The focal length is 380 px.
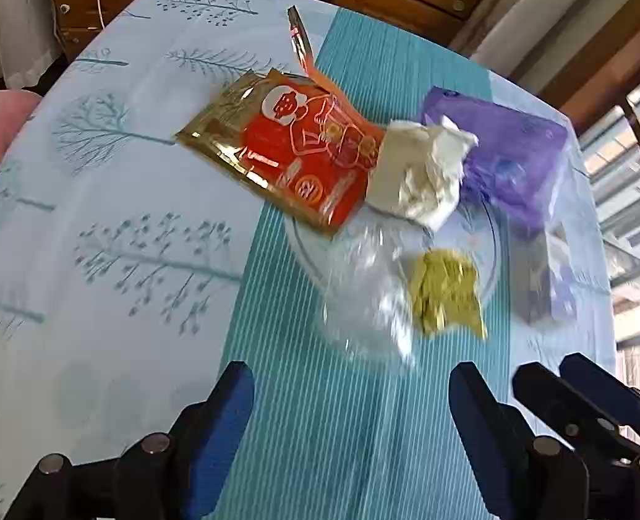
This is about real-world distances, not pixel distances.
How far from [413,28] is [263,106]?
0.737 metres

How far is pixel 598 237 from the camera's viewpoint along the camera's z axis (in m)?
0.390

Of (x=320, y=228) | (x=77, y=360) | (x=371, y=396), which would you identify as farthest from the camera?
(x=320, y=228)

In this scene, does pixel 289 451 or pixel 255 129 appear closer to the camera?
pixel 289 451

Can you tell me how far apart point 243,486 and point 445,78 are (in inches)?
18.43

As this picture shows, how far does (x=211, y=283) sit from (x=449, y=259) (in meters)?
0.162

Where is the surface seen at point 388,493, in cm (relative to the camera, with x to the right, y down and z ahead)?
(4.4, 15.8, 22.0)

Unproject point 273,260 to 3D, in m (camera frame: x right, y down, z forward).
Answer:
(-0.033, 0.000, 0.266)

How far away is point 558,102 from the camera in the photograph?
63.2cm

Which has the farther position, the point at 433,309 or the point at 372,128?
the point at 372,128

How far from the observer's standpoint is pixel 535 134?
11.02 inches

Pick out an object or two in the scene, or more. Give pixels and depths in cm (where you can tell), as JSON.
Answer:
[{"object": "yellow-green crumpled wrapper", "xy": [444, 292], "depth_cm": 24.9}, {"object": "clear glass plate", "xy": [494, 251]}, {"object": "purple plastic bag", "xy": [503, 153], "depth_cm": 30.2}, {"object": "crumpled white tissue", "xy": [423, 171], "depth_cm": 24.6}, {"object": "table", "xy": [58, 350], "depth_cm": 20.0}]

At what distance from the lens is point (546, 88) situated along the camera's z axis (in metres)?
0.665

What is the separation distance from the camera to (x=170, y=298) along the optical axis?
236 mm

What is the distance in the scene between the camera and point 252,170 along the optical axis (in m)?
0.282

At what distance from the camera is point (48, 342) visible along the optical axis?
0.200m

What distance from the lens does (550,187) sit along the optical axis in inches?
11.27

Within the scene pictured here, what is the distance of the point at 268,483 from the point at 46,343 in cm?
17.1
